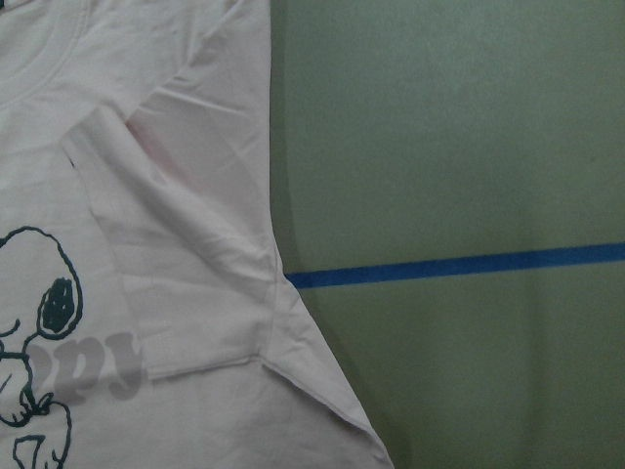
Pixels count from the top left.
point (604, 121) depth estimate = 24.8 centimeters
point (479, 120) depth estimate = 26.0 centimeters
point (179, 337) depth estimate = 28.0 centimeters
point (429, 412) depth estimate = 25.5 centimeters
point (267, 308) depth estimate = 27.2 centimeters
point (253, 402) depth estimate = 27.1 centimeters
